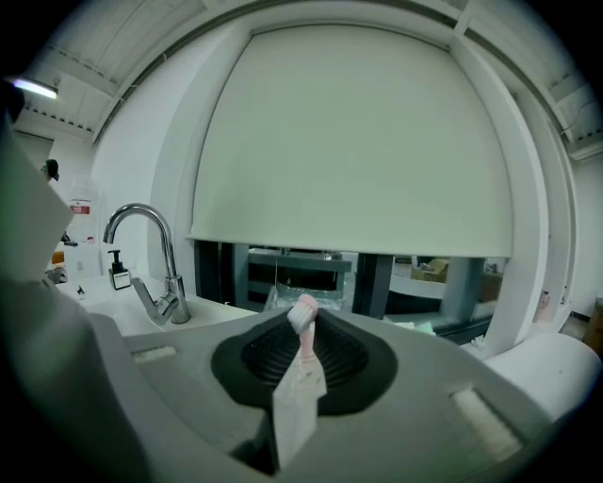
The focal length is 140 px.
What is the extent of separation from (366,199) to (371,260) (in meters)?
0.240

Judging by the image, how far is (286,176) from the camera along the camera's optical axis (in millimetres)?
457

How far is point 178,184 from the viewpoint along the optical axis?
17.59 inches

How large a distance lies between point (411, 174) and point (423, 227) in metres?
0.188

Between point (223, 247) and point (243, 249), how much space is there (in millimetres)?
242

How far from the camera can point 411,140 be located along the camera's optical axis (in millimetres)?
393

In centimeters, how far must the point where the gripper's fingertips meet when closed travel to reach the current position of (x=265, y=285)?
111.4

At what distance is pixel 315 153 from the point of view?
44.2 cm

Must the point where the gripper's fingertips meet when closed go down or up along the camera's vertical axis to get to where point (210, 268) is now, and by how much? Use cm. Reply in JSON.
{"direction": "down", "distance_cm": 9.9}

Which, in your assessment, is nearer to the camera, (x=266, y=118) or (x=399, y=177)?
(x=399, y=177)

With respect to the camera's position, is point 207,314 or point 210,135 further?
point 210,135

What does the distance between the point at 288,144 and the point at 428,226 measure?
1.863 ft

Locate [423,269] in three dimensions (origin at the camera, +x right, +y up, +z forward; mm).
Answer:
(2380, -603, 2306)

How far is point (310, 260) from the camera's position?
1.031 meters

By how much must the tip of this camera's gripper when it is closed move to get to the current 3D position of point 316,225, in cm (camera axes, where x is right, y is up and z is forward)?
(4.7, 9.4, 34.3)

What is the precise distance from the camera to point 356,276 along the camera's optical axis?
713mm

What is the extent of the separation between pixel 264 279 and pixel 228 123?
42.46 inches

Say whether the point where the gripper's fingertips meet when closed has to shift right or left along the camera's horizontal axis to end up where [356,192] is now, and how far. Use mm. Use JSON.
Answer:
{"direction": "right", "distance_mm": 178}

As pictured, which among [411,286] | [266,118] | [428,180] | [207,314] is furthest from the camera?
[411,286]

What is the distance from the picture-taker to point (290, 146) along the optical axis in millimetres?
452

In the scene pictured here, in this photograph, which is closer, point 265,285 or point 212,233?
point 212,233

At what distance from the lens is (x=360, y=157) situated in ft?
1.389

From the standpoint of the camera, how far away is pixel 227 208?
0.490 m

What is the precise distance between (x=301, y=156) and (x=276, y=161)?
8.8 cm

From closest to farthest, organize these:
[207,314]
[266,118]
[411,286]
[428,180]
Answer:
[207,314], [428,180], [266,118], [411,286]

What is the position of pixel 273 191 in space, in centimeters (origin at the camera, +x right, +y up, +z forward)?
(-10.1, 15.9, 46.5)

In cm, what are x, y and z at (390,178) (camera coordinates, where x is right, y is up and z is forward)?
(29.1, 20.1, 41.3)
